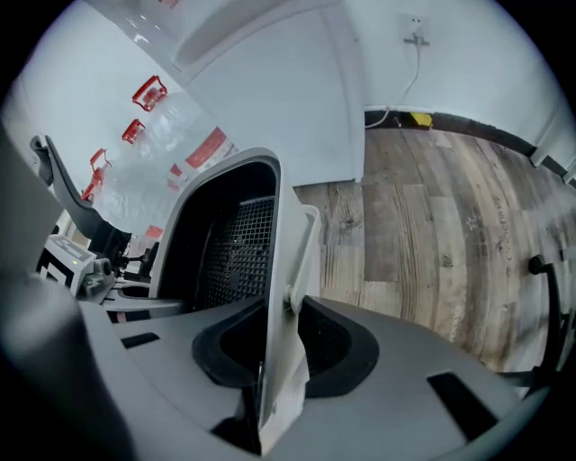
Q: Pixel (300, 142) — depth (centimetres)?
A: 27.2 cm
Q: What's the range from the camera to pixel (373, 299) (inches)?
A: 10.5 in
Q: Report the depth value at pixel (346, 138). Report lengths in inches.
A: 9.5 in
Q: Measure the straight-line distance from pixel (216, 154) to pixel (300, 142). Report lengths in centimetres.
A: 33.6 cm
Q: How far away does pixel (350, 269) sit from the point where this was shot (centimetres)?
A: 31.2 cm
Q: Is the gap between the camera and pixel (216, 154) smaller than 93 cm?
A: Yes
